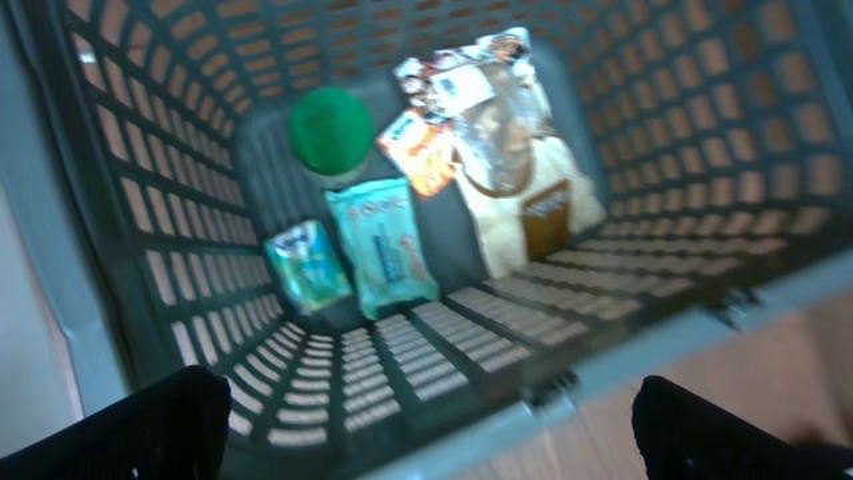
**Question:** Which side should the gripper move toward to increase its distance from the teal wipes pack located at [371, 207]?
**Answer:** right

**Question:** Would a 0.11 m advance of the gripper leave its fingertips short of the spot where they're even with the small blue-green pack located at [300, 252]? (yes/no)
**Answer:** yes

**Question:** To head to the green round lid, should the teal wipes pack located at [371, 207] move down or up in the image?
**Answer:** up

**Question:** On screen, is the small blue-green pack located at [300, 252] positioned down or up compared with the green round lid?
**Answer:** down

